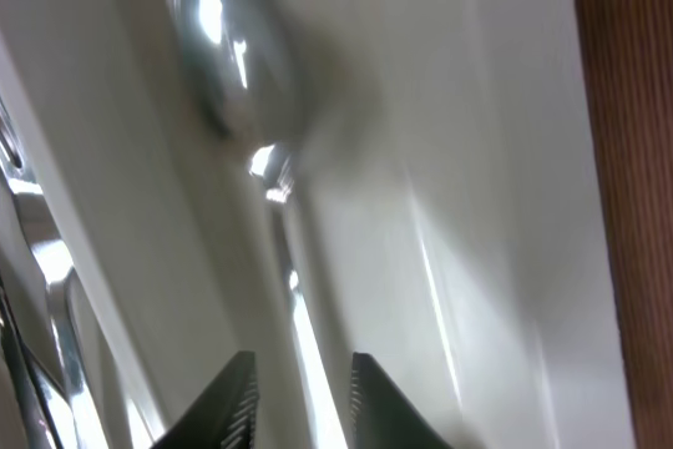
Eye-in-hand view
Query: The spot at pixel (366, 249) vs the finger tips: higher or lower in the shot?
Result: Higher.
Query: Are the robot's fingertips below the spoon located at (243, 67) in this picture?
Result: Yep.
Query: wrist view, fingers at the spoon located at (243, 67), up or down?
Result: Up.
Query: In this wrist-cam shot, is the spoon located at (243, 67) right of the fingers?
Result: Nope.
